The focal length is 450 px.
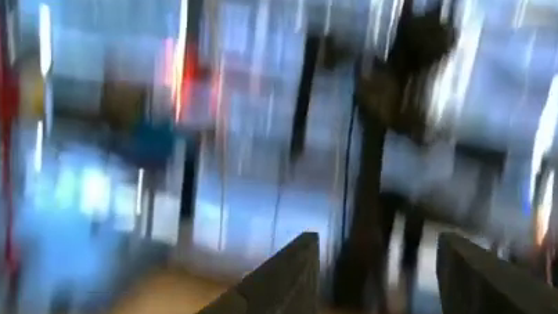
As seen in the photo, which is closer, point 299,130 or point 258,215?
point 299,130

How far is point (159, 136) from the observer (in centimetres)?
253.9

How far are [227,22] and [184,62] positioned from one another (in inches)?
12.09

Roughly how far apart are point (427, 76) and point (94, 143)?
2.413 metres

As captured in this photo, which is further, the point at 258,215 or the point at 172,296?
the point at 258,215

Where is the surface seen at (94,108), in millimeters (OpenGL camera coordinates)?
(-930, 246, -2430)

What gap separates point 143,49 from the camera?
2.406 metres

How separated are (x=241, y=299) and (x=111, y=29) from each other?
8.321 feet

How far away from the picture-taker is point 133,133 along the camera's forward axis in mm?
2496

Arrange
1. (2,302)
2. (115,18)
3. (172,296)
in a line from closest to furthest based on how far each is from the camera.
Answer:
(172,296)
(2,302)
(115,18)

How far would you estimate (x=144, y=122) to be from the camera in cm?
249.0

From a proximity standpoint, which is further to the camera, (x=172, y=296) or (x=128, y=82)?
(x=128, y=82)

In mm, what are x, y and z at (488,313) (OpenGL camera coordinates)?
(36, -27, -72)

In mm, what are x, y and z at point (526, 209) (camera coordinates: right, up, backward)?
(763, -162, -1289)

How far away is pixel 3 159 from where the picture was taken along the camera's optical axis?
8.758ft

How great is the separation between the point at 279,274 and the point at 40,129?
282.6 cm

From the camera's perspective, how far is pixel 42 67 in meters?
2.383

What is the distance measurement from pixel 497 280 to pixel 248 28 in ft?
7.753

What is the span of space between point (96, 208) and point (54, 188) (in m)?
0.248

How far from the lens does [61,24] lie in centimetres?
236.6

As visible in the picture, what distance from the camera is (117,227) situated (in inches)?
107.72

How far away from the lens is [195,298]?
2.562ft

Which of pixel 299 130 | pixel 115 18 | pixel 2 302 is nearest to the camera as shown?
pixel 299 130
